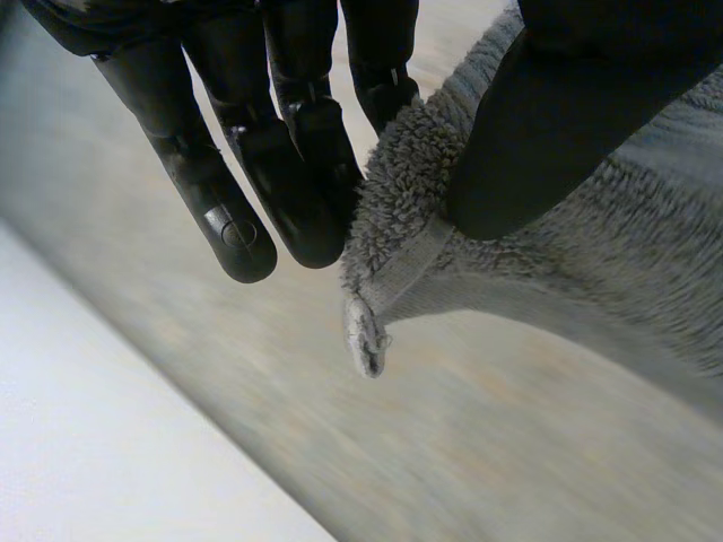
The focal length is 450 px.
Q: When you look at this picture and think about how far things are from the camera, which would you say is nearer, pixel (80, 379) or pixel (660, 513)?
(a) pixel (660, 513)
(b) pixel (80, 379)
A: a
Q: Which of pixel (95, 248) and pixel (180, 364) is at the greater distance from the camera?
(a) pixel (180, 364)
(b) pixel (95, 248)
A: b
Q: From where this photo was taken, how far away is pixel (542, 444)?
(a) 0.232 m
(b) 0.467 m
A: b
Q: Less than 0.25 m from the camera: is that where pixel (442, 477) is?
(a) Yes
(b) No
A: b
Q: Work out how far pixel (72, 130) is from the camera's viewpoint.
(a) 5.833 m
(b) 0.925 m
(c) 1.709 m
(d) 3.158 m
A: b
